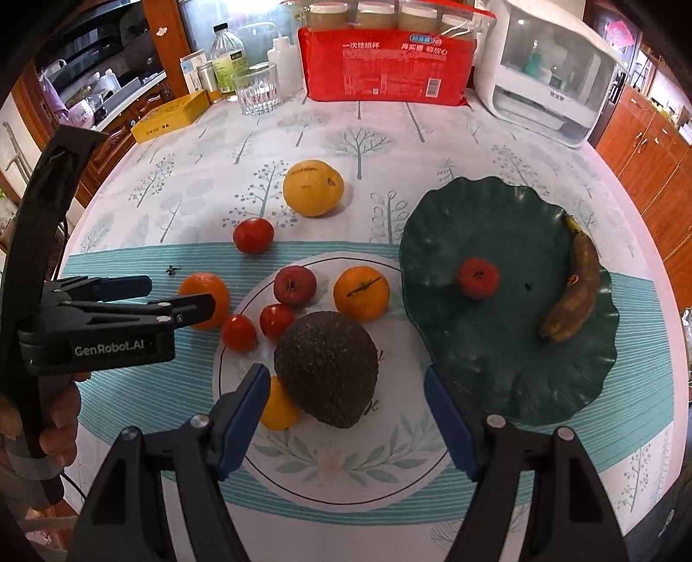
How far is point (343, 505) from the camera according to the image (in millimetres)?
142

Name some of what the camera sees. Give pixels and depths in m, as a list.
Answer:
- green leaf plate (498, 381): 0.159 m
- avocado (327, 368): 0.135 m
- ribbed tumbler (257, 93): 0.338 m

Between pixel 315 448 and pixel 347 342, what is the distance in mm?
86

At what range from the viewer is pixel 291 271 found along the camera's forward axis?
0.627 ft

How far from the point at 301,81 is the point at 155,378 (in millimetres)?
560

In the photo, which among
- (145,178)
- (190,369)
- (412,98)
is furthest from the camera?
(412,98)

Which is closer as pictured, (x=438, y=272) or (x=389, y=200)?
(x=438, y=272)

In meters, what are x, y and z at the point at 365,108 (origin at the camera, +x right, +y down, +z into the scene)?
(0.031, -0.309, 0.352)

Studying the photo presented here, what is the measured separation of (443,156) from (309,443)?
0.344 metres

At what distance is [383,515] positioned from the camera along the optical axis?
138 millimetres

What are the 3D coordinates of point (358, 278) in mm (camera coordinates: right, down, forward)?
(8, -13, 179)

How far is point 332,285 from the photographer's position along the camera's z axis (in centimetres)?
21.4

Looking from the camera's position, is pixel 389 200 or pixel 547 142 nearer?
pixel 389 200

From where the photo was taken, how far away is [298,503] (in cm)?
14.3

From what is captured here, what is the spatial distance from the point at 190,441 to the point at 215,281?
0.148 m

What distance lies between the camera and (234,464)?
0.067m

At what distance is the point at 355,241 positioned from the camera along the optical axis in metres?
0.233

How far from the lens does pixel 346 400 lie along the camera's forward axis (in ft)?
0.451
